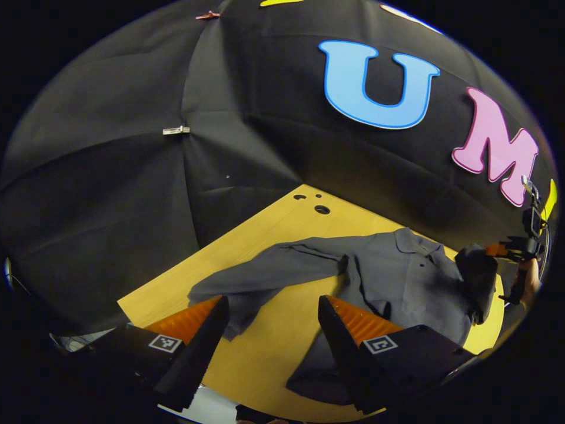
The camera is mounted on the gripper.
Input: What distance separates the wooden table @ (x=275, y=347) from the camera? Roughly is fine.
Output: 0.22 m
Input: Which one is farther, camera-wise: point (x=353, y=143) or the grey collared shirt @ (x=405, y=282)?
Output: Point (x=353, y=143)
Input: Let me know the depth of point (x=121, y=245). Roughly is fine.
Output: 0.51 m
Input: Please tell me the depth of point (x=274, y=321) as seen from the camera. Roughly is fine.
Output: 0.27 m
Input: Quick one: point (x=231, y=222) or point (x=265, y=137), which is farther out from the camera?
Output: Point (x=231, y=222)
Input: What's the range from the camera to point (x=421, y=278)? Roughly is fine.
Output: 0.37 m
Input: I need the actual distance from the grey collared shirt @ (x=405, y=282) to the wooden table @ (x=275, y=347), not the on-screen one. Roughly is fine.
Output: 0.34 m
Input: please estimate depth for point (x=182, y=206)
Roughly is fine.
Output: 0.68 m
